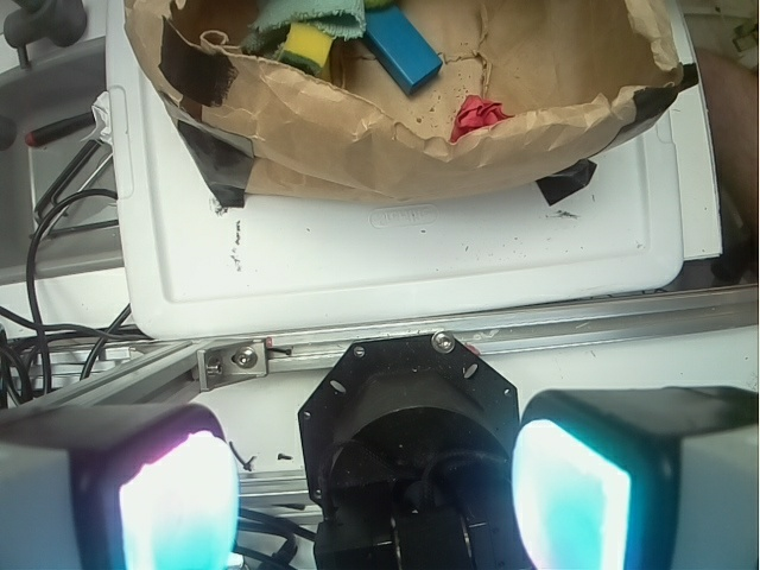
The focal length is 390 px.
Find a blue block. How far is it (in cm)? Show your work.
Position in the image: (394, 40)
Edge pixels: (379, 61), (416, 31)
Span in the image = √((416 − 379)² + (61 − 31)²) = 48 px
Actual span ≈ 3.3 cm
Depth = focal length × actual span ÷ span in the image = 390 × 3.3 ÷ 48 = 26.8 cm
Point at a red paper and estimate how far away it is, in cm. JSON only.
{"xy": [479, 112], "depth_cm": 24.4}
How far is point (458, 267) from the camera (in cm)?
29.3
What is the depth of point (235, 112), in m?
0.164
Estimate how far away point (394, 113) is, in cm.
28.5
